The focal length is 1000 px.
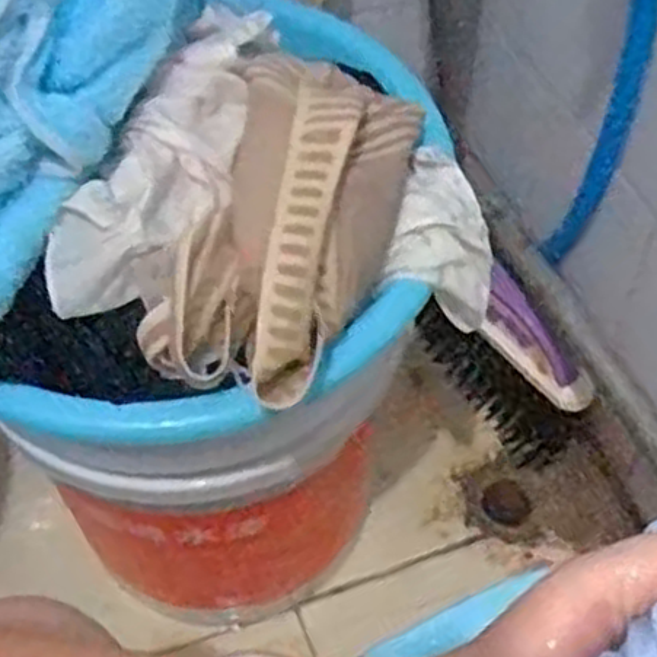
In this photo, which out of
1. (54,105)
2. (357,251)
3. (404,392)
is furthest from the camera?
(404,392)

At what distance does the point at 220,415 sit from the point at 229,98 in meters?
0.169

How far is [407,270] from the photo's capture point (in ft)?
1.792

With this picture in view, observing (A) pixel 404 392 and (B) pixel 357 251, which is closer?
(B) pixel 357 251

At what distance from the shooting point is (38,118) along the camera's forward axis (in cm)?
46.8

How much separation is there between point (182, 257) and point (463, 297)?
163 millimetres

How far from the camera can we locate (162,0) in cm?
51.4

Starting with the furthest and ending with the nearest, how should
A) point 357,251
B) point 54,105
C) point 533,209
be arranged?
1. point 533,209
2. point 357,251
3. point 54,105

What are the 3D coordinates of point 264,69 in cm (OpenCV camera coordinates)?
(-3.4, -13.5, 52.8)

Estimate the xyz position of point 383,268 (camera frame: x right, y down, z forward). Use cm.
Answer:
(2.9, -3.2, 54.5)

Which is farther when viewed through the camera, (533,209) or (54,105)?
(533,209)

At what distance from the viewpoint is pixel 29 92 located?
0.462 meters

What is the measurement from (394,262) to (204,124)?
4.94 inches

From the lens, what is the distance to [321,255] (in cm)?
49.3

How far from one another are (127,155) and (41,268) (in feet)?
0.231

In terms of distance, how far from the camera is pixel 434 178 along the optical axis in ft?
1.883

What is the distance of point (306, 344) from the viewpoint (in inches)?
19.06

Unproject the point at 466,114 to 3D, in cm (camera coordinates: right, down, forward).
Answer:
(11.3, -17.6, 84.0)

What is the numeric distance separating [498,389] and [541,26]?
1.098 feet

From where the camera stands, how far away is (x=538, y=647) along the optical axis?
0.301m

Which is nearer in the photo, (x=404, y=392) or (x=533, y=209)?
(x=533, y=209)

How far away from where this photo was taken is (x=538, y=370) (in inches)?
35.18
